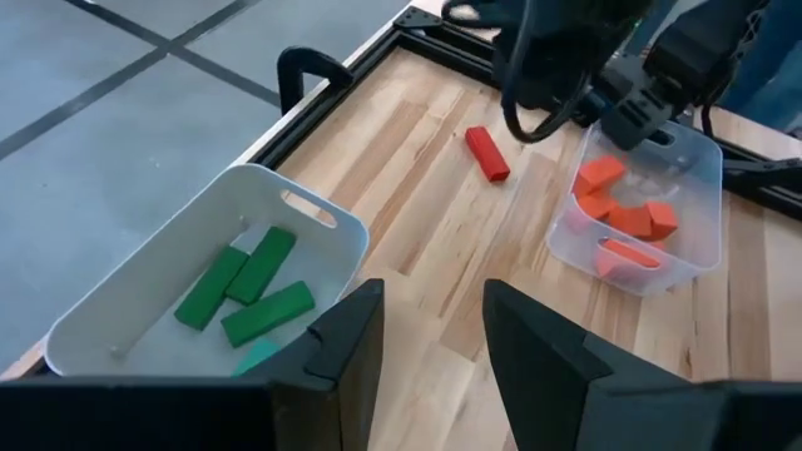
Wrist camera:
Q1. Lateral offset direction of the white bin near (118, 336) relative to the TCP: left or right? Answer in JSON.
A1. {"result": "left"}

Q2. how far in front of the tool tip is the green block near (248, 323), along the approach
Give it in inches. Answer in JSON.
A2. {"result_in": 7.5}

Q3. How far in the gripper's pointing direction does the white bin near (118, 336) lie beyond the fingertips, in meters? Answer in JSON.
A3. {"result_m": 0.162}

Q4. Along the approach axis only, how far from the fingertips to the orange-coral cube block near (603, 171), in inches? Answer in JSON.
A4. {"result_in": 14.4}

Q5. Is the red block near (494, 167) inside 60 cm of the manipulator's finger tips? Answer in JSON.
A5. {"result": true}

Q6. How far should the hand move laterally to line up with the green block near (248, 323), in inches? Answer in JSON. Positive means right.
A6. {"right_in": -5.5}

